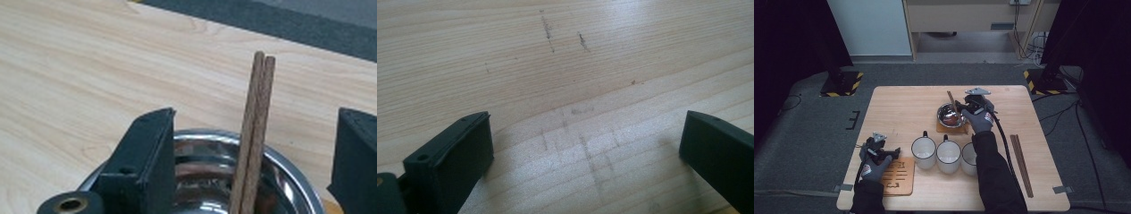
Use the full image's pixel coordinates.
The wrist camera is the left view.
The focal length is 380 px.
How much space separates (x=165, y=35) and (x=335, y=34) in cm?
108.4

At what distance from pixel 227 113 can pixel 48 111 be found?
148mm

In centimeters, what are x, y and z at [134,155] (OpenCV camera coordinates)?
(-1.1, 1.0, 7.9)

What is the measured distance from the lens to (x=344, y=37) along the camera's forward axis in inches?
50.74

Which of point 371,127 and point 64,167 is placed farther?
point 64,167

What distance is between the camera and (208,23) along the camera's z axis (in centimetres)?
39.1

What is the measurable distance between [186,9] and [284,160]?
1366 millimetres

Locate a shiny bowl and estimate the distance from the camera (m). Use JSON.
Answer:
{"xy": [291, 211], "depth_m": 0.195}

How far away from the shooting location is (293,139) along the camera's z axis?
0.908 ft

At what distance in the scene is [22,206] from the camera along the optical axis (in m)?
0.266

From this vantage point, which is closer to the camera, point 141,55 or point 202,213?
point 202,213

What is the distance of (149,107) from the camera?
317mm

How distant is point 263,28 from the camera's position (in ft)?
4.486

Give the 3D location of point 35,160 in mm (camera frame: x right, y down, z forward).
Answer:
(-112, 40, 291)

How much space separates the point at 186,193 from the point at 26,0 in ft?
1.118

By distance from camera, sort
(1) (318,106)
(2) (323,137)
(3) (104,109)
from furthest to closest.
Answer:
(3) (104,109) > (1) (318,106) > (2) (323,137)

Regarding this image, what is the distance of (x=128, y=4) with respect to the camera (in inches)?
17.05

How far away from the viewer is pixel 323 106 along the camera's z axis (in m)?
0.296
